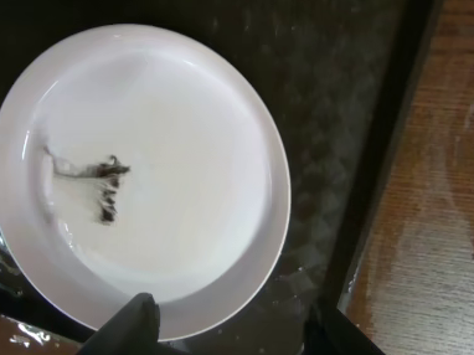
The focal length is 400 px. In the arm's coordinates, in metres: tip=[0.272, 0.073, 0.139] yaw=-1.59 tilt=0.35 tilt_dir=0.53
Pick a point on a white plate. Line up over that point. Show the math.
White plate: at (128, 94)
Spot straight below the gripper: (275, 197)
Offset right in the image ≈ -0.090 m
Offset up in the image ≈ 0.058 m
Image right, in the arm's axes = (cos(yaw), sin(yaw)) = (cos(-1.59), sin(-1.59)) = (-0.019, -1.000)
Image up, in the arm's axes = (-sin(yaw), cos(yaw)) = (1.000, -0.019)
Move = offset right × image right + offset up × image up = -0.090 × (-0.019, -1.000) + 0.058 × (1.000, -0.019) = (0.060, 0.089) m
New position = tip + move = (0.272, 0.073) + (0.060, 0.089) = (0.332, 0.162) m
Length of the move = √(0.060² + 0.089²) = 0.107 m
Already lined up (within 0.02 m)? 0.107 ≥ 0.02, so no
